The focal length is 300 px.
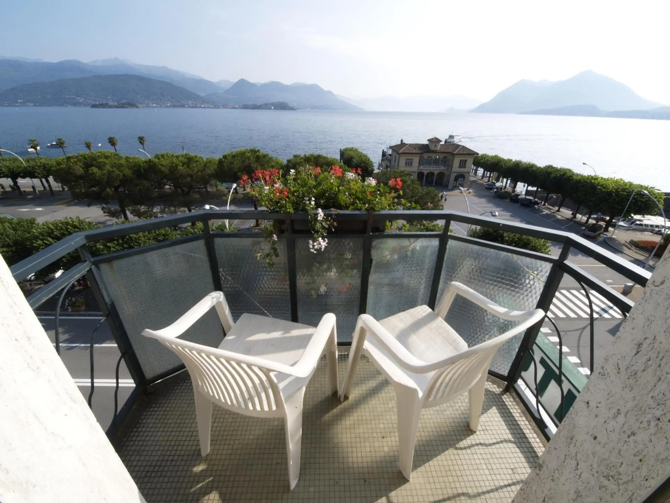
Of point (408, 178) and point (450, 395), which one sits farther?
point (408, 178)

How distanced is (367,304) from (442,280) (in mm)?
596

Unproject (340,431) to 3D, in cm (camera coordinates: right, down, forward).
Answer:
(4, 113, 192)

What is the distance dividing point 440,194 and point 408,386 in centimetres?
2276

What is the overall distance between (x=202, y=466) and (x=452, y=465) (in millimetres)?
1432

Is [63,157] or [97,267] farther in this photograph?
[63,157]

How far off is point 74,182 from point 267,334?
1004 inches

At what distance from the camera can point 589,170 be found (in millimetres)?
70312

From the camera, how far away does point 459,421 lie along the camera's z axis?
2.00 meters

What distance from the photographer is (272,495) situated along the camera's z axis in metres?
1.59

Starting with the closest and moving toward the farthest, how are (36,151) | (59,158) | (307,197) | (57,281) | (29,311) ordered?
(29,311) → (57,281) → (307,197) → (59,158) → (36,151)

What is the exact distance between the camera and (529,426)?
6.52 ft

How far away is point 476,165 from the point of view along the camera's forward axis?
46.8m

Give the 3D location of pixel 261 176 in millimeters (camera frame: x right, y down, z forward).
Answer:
(-519, -529, 2156)

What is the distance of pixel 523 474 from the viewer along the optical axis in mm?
1729

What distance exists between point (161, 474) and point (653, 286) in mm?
2277

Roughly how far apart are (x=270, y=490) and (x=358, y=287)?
1323mm

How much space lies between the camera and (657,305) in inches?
26.7

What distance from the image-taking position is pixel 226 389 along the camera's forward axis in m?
1.37

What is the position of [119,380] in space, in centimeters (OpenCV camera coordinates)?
(-698, 419, 987)

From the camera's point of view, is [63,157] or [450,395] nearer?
[450,395]

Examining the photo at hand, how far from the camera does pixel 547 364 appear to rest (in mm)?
2422

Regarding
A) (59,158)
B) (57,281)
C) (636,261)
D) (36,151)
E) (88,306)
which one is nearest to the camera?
(57,281)
